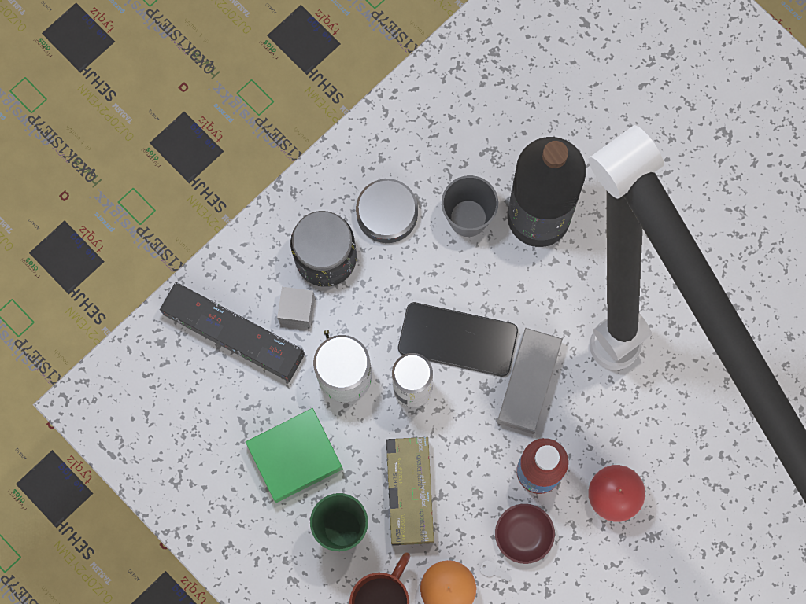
1. am i right that the point at column 94, row 506 is further from camera than the mug at column 382, row 587
Return a boolean.
True
2. How far is the can at column 386, row 211 from where the picture was taken?
About 2.44 meters
3. the depth at the bottle at column 542, row 465?
About 2.24 meters
4. How far is the point at column 351, row 388 from me, looking through this camera?
About 2.32 meters
5. Compute the depth of the point at column 451, row 362 in camera coordinates.
About 2.42 meters
6. Tell me the distance from the viewpoint to the point at column 602, row 343.
About 2.34 meters
7. Can you tell how far the point at column 402, row 349 is from the camera?
About 2.43 meters
